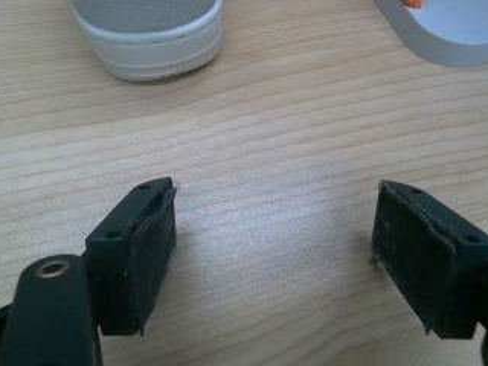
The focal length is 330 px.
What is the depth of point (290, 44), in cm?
15.7
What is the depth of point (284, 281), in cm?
10.2
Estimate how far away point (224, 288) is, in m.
0.10
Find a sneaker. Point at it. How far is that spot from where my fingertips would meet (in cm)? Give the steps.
Where the fingertips would meet: pixel (272, 205), depth ~ 11.4 cm
Sneaker: pixel (154, 37), depth ~ 12.2 cm
Forward = object depth - fingertip depth = 12.2 - 11.4 = 0.8 cm
Right of the fingertips ~ -4.3 cm
Down from the fingertips ~ -6.2 cm
Total distance = sqrt(forward**2 + right**2 + down**2) = sqrt(0.8**2 + (-4.3)**2 + (-6.2)**2) = 7.6 cm
